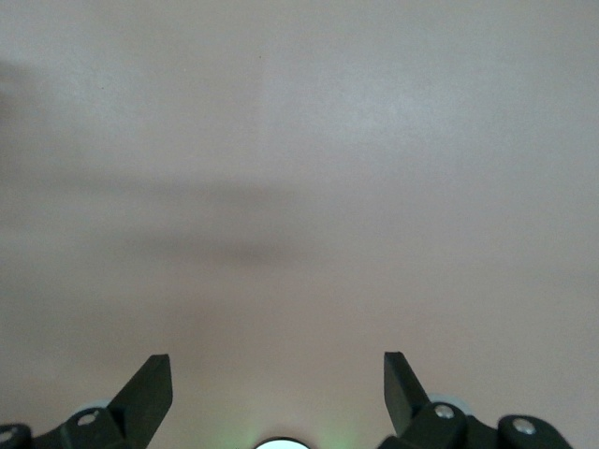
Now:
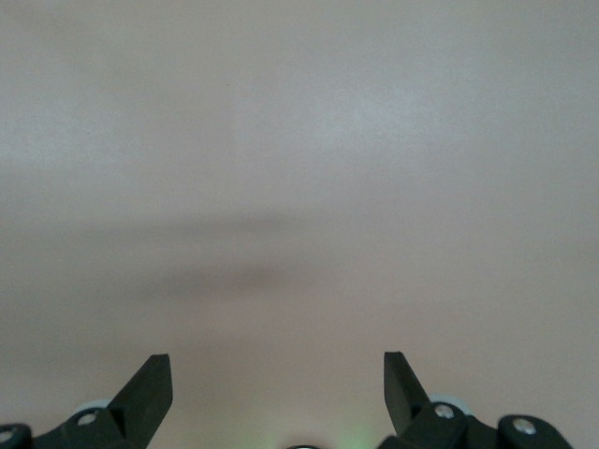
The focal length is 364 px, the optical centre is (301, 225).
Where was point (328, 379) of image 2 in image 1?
[320, 375]
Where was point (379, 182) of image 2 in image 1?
[404, 184]
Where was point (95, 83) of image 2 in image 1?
[116, 34]
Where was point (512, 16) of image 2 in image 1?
[576, 25]
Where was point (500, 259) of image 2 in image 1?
[514, 279]
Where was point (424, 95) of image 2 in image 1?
[467, 98]
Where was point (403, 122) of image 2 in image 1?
[440, 123]
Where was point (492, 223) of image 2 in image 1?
[513, 241]
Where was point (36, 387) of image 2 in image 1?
[19, 345]
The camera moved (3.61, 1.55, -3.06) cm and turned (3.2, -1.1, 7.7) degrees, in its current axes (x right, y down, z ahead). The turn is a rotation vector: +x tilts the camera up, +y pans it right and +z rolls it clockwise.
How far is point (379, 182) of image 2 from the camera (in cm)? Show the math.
Match in image 1: (404, 184)
Lens distortion: small
Without the rotation = (404, 184) rotated by (-3.2, 1.1, -7.7) degrees = (406, 190)
Disparity in x = 406 - 379 = 27 px
Pixels from centre = 406 - 301 = 105 px
Depth = (focal length * move right - pixels from centre * move ahead) / disparity = (364 * 3.61 - 105 * (-3.06)) / 27 = (1314.04 - (-321.3)) / 27 = 1635.34 / 27 = 60.6 cm
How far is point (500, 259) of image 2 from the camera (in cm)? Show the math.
Match in image 1: (514, 279)
Lens distortion: small
Without the rotation = (514, 279) rotated by (-3.2, 1.1, -7.7) degrees = (532, 270)
Disparity in x = 532 - 500 = 32 px
Pixels from centre = 532 - 301 = 231 px
Depth = (focal length * move right - pixels from centre * move ahead) / disparity = (364 * 3.61 - 231 * (-3.06)) / 32 = (1314.04 - (-706.86)) / 32 = 2020.9 / 32 = 63.2 cm
